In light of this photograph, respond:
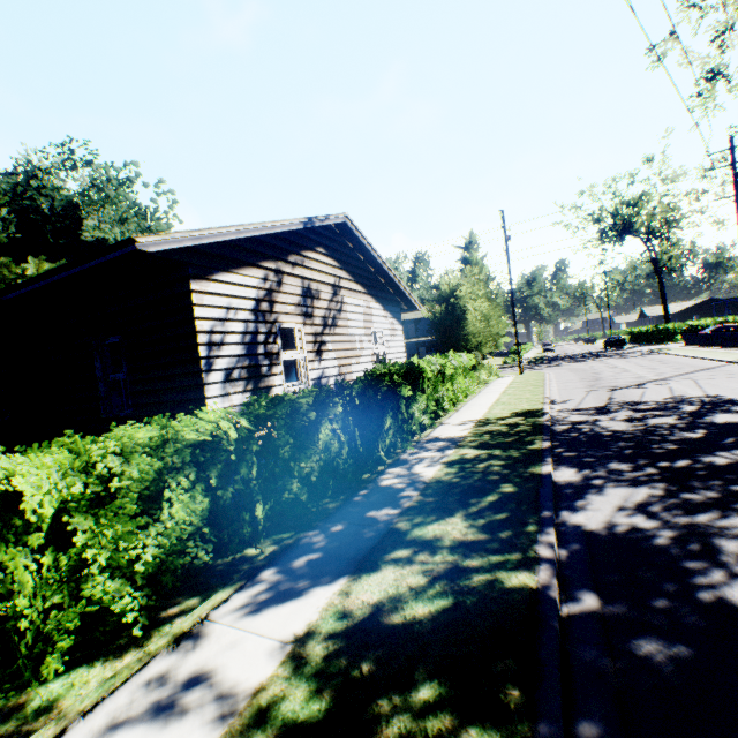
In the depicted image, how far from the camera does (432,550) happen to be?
4496 mm

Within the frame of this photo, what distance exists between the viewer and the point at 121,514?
363 cm

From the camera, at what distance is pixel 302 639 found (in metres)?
3.29

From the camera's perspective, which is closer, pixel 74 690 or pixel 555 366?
pixel 74 690

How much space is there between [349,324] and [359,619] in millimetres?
8765

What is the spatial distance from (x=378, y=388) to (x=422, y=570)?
14.6 feet

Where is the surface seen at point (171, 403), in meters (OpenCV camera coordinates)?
(-3.64, 0.63, 6.79)

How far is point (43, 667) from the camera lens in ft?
10.1

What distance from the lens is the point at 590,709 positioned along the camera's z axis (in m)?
2.48

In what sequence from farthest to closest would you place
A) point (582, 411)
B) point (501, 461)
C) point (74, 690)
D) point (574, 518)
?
point (582, 411) → point (501, 461) → point (574, 518) → point (74, 690)

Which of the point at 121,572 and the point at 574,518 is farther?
the point at 574,518

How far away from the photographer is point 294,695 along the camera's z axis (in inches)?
108

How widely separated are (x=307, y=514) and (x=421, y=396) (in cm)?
660

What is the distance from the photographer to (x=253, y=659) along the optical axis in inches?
124

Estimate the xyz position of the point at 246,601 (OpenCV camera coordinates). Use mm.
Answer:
(-1317, 2492, 3957)

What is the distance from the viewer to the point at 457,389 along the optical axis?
15.2 meters

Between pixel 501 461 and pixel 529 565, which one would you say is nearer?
pixel 529 565

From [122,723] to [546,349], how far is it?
66280mm

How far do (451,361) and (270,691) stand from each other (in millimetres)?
13069

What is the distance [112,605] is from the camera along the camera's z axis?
3.53 m

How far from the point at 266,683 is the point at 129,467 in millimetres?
2362

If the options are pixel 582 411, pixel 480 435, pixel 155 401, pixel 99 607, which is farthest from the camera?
pixel 582 411

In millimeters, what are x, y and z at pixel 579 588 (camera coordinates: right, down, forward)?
(2099, 2191, 3680)
